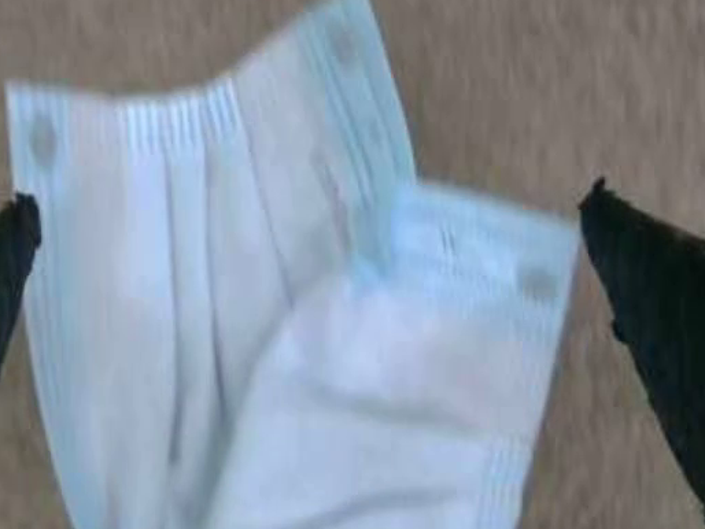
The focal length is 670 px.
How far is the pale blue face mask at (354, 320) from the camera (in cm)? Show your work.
True size ≈ 12.6 cm
Opposite edges: (31, 349), (564, 302)
Apparent size = sqrt((564 - 31)^2 + (349 - 302)^2) = 535 px
Distance from the camera = focal length * true size / apparent size = 670 * 12.6 / 535 = 15.8 cm
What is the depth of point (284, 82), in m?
0.16
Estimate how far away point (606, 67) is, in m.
0.16
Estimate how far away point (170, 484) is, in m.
0.16
